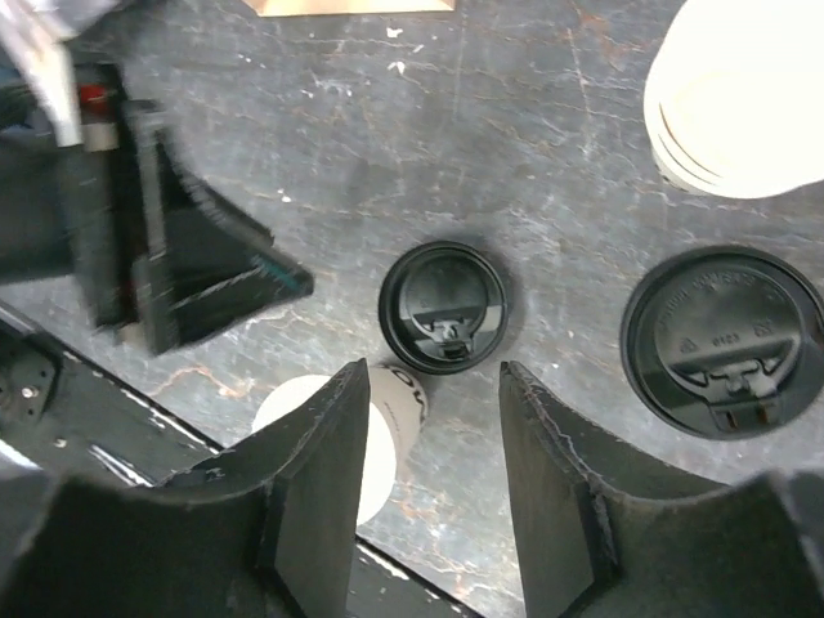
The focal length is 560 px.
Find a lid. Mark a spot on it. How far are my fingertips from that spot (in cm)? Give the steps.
Where the fingertips would meet: pixel (432, 373), depth ≈ 15.0 cm
Lid: pixel (446, 307), depth ≈ 39.7 cm
Forward = object depth - fingertip depth = 39.7 - 15.0 = 24.7 cm
Right of the fingertips ≈ 0.7 cm
Down from the fingertips ≈ -2.0 cm
Distance = √(forward² + right² + down²) = √(24.7² + 0.7² + (-2.0)²) = 24.8 cm
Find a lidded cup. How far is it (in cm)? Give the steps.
Position in the image: (725, 341)
Opposite edges: (727, 245), (727, 439)
Size in pixels = 439 - 245 = 194 px
True size ≈ 8.6 cm
Distance from the camera = focal length × true size / size in pixels = 560 × 8.6 / 194 = 24.8 cm
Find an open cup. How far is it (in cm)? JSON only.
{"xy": [377, 461], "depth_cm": 30.0}
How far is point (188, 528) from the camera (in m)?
0.046
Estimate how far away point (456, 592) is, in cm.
41.6
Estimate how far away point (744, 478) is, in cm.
35.6
